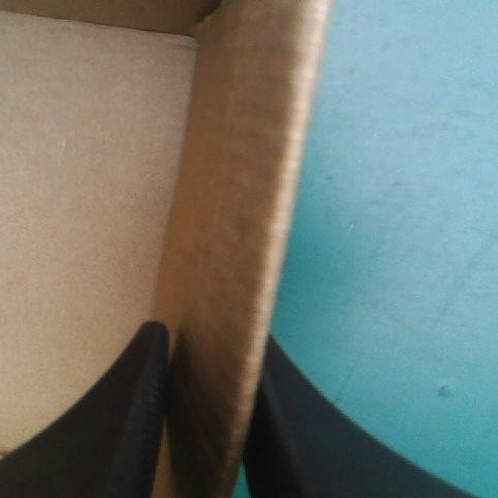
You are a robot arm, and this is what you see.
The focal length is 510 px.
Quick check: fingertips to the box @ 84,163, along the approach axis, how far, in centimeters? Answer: 8.2 centimeters
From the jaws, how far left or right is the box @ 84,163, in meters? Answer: 0.043 meters to the left
